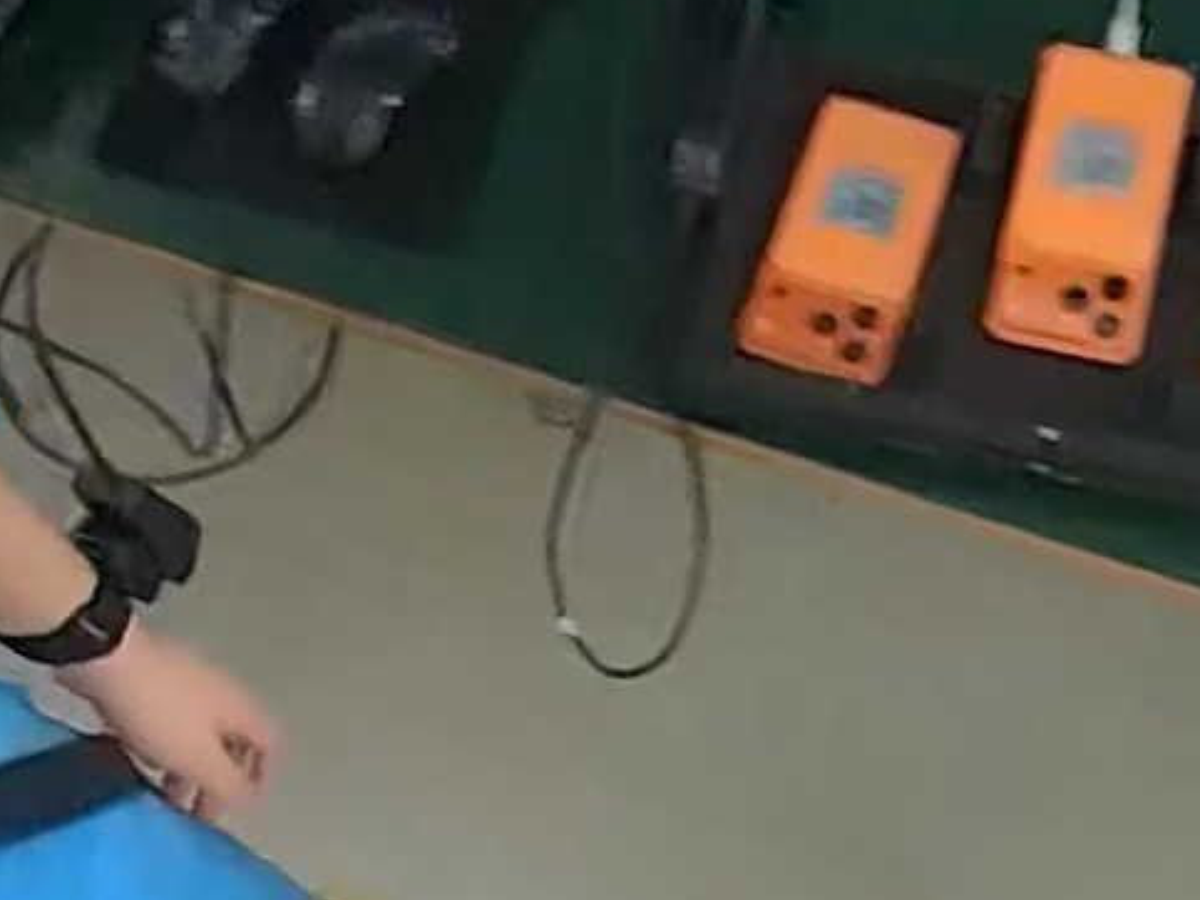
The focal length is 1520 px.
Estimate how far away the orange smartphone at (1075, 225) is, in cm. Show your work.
Edge pixels: (1121, 55), (1058, 357)
Actual span parallel to the image plane ≈ 15.9 cm
Span in the image = √((1121 - 1058)² + (357 - 55)²) = 309 px
Distance = focal length × actual span / span in the image = 1520 × 15.9 / 309 = 78.2 cm
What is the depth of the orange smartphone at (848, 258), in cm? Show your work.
Edge pixels: (890, 108), (801, 374)
Actual span parallel to the image plane ≈ 14.4 cm
Span in the image = √((890 - 801)² + (374 - 108)²) = 280 px
Distance = focal length × actual span / span in the image = 1520 × 14.4 / 280 = 78.2 cm
